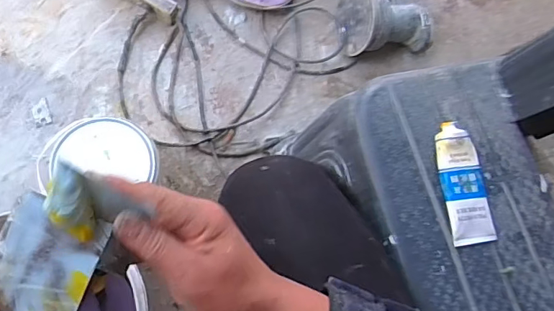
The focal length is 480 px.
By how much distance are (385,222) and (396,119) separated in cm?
12.9

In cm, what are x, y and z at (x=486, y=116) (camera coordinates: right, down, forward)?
(26.2, -5.1, 64.1)

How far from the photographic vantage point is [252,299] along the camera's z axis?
36.5cm

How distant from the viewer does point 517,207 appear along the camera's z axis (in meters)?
0.605

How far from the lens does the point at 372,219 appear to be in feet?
1.933

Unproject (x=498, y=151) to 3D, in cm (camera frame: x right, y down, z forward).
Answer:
(26.9, -0.7, 62.7)

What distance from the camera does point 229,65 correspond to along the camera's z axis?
0.958 metres

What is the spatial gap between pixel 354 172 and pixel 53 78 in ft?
2.008

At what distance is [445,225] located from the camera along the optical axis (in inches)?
22.78

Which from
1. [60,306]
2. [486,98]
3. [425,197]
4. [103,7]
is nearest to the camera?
[60,306]

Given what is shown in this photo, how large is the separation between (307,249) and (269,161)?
0.104m

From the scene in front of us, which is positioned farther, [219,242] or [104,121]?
[104,121]

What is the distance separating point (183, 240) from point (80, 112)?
1.974 feet

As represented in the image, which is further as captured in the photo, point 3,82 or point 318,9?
point 318,9

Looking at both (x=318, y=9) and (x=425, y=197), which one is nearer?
(x=425, y=197)

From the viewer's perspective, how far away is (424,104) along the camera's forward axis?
632 mm

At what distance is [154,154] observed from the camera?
0.698 m

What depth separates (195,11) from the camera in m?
0.979

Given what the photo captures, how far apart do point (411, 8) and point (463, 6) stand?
19.9cm

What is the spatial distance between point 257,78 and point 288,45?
0.351 ft

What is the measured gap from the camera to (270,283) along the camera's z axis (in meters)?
0.380

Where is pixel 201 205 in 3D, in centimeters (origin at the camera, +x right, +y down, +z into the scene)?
(-5.7, 3.7, 35.7)

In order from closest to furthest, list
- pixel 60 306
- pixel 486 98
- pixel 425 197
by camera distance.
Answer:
pixel 60 306 → pixel 425 197 → pixel 486 98
